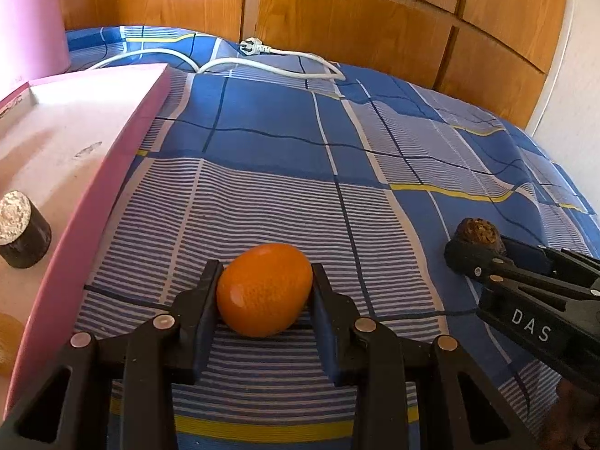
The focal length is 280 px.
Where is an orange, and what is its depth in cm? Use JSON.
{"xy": [264, 289], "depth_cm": 9.2}
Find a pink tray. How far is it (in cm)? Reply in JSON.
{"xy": [83, 243], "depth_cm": 10.2}
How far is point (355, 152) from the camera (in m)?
0.226
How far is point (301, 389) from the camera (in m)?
0.086
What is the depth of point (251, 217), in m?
0.154
